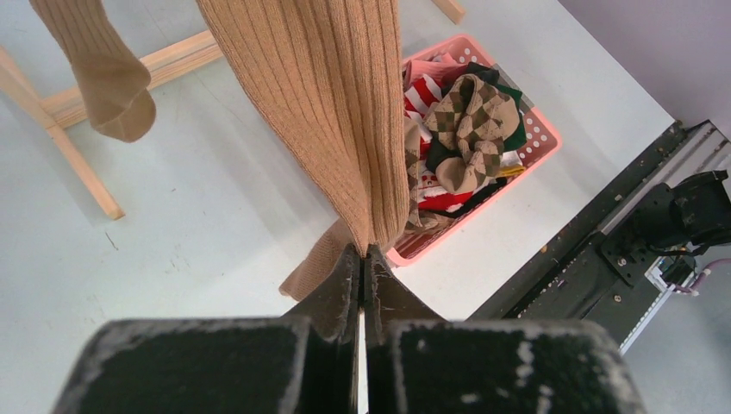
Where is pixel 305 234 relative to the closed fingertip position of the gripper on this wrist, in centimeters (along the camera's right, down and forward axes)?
(-7.4, 1.3, 30.2)

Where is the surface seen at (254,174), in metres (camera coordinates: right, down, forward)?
(-0.141, -0.042, 0.463)

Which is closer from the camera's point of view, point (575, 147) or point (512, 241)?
point (512, 241)

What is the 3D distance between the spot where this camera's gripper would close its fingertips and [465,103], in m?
0.331

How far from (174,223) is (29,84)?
0.816ft

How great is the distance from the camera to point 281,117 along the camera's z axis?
124mm

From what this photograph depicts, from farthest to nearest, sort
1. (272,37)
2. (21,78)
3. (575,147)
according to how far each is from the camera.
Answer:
(575,147) > (21,78) > (272,37)

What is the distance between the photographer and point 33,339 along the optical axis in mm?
357

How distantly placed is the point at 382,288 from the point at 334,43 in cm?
8.1

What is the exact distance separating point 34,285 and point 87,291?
49 mm

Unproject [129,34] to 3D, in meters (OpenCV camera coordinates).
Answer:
(-0.322, -0.236, 0.496)

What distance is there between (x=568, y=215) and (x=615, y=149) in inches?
6.87

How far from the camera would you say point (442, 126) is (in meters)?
0.428

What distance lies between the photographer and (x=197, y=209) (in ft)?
1.424

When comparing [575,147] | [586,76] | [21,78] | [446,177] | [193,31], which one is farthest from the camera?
[586,76]

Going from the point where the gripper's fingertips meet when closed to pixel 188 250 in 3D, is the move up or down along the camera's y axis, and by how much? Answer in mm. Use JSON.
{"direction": "down", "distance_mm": 30}

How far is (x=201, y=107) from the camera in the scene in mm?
479

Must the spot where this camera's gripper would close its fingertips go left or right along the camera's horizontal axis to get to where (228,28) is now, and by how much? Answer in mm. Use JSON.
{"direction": "left", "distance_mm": 42}

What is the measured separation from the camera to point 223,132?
47.4cm

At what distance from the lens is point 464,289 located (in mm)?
473

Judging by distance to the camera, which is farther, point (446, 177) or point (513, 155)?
point (513, 155)

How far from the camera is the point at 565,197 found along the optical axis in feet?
1.834

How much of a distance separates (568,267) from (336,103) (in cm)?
49.5

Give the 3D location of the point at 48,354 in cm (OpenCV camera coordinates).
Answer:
(-30.8, 14.2, 35.5)

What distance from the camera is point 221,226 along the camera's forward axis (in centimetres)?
43.3

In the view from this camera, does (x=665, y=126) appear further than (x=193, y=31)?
Yes

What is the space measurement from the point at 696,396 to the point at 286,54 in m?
0.662
